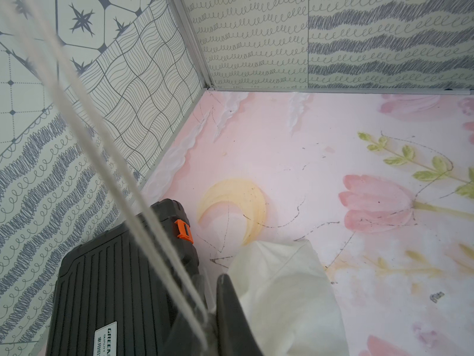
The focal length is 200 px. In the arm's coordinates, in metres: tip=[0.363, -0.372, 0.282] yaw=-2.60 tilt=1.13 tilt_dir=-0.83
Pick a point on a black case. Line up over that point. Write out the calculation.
Black case: at (110, 288)
Going straight down, the gripper lands at: (281, 312)
Gap right in the image ≈ -0.266 m
Gap up in the image ≈ 0.034 m
Image right, in the arm's axes = (cos(yaw), sin(yaw)) = (cos(-2.60), sin(-2.60)) = (-0.857, -0.516)
Image up, in the arm's axes = (-sin(yaw), cos(yaw)) = (0.516, -0.857)
Move = gap right · image right + gap up · image up = -0.266 · (-0.857, -0.516) + 0.034 · (0.516, -0.857) = (0.246, 0.108) m
Target = tip + move = (0.363, -0.372) + (0.246, 0.108) = (0.609, -0.264) m
Distance to move = √(0.246² + 0.108²) = 0.269 m
Lined up to begin with (within 0.02 m)? 0.269 ≥ 0.02, so no
